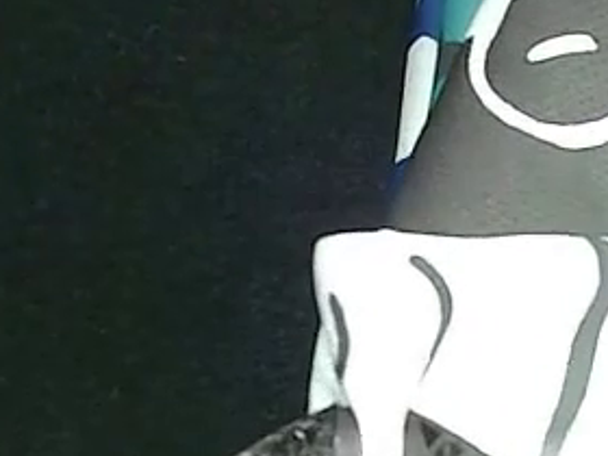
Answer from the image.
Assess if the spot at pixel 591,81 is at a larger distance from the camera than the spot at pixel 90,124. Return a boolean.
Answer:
False
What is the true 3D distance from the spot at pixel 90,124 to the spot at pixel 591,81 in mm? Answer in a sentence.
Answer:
I get 100 millimetres.
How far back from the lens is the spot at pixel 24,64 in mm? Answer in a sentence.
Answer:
I'd estimate 199 millimetres.
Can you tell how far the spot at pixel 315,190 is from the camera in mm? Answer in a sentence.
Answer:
That's 197 millimetres.
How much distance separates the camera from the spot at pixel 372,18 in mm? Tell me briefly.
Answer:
Estimated at 195 millimetres.
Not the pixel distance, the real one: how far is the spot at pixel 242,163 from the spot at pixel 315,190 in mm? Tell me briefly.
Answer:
About 15 millimetres.
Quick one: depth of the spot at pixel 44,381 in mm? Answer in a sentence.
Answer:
That's 199 millimetres.
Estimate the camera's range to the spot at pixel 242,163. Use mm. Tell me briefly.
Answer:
Close to 197 millimetres.
